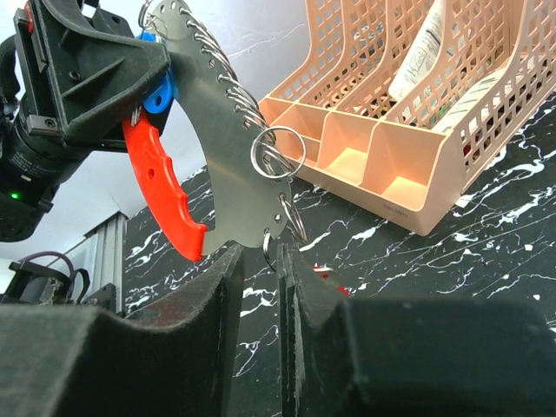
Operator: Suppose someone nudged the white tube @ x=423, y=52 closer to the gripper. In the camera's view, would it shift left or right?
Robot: left
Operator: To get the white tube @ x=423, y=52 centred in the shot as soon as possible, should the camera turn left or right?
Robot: right
